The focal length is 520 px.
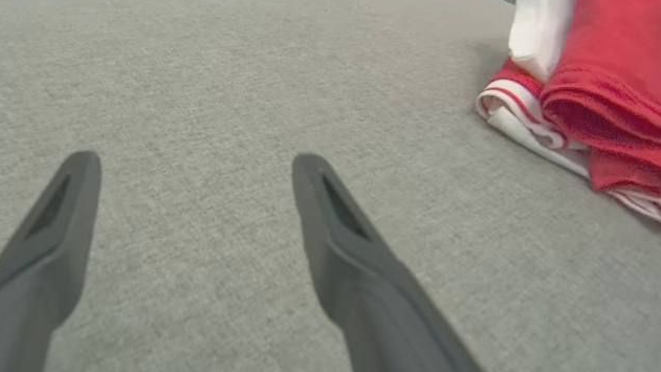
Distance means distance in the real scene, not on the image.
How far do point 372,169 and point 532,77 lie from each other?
127 millimetres

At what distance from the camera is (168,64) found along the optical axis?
22.0 centimetres

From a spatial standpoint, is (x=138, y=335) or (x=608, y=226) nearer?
(x=138, y=335)

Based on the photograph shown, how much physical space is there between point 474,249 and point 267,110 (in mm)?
94

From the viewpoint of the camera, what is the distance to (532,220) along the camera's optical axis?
0.743ft

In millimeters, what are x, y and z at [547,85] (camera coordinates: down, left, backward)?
(-50, -103, -273)

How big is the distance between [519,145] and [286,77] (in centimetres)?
11.8

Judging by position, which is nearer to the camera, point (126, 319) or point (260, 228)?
point (126, 319)

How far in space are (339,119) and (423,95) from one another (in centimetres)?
6.8

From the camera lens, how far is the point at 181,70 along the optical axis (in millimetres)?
219

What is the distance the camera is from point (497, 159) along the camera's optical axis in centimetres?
25.4

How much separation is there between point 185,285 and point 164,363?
0.90 inches

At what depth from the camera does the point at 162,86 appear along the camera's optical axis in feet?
0.67

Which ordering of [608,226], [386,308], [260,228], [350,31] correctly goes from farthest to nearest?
1. [350,31]
2. [608,226]
3. [260,228]
4. [386,308]

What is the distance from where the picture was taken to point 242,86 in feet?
0.74

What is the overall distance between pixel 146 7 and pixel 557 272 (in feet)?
0.73

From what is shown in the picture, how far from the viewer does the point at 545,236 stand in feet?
0.73

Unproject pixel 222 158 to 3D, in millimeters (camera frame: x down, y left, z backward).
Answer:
(-9, 38, -182)

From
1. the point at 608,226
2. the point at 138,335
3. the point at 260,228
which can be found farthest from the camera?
the point at 608,226

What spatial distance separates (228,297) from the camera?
0.14m

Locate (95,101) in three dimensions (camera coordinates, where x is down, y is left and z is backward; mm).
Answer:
(-31, 88, -181)

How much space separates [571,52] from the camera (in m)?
0.28

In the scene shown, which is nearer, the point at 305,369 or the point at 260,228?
the point at 305,369
